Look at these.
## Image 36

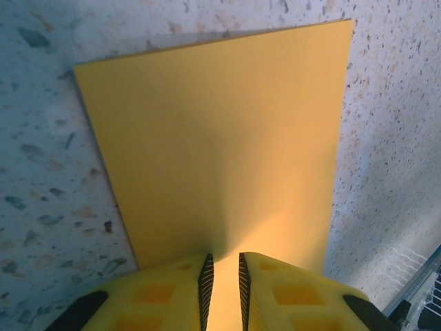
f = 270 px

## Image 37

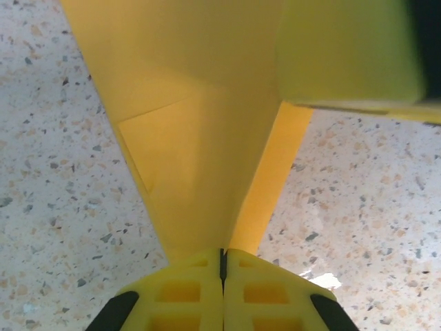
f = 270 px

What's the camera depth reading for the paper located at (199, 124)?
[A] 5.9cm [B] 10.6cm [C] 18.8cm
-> B
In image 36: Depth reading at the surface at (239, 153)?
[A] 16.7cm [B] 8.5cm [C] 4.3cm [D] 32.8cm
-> B
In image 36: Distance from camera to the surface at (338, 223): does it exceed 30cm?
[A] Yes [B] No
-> B
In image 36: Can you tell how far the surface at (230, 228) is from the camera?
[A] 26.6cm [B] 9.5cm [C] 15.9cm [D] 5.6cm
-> B
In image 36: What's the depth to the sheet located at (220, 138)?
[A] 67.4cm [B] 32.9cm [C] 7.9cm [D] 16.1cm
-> C
